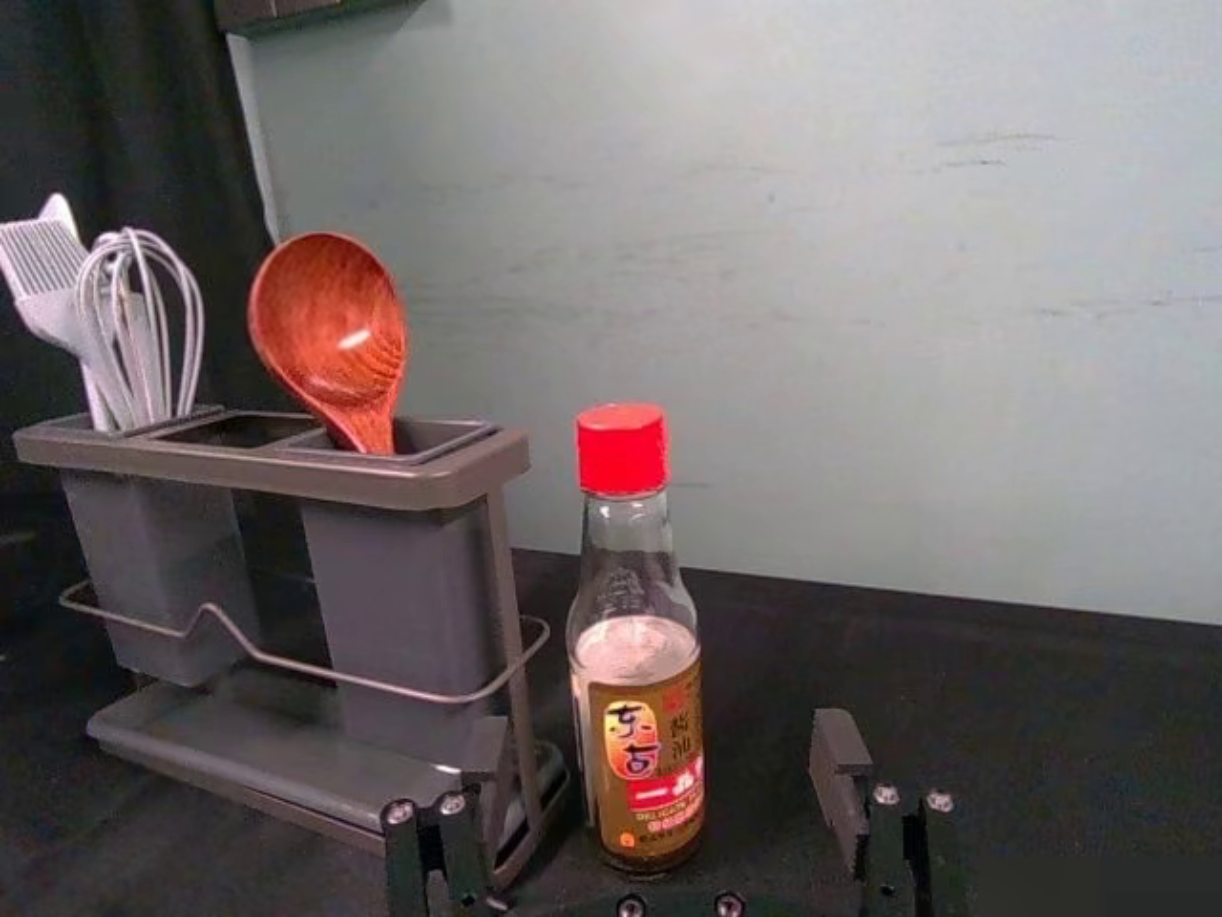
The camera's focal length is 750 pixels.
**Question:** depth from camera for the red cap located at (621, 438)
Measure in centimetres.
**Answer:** 23.0 centimetres.

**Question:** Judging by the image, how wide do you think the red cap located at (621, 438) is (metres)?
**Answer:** 0.028 metres.

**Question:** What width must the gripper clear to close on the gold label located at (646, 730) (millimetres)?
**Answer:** 40 millimetres.

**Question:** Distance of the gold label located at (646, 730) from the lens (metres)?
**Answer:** 0.253 metres.

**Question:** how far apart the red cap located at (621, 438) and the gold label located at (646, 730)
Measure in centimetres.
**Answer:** 10.1 centimetres.

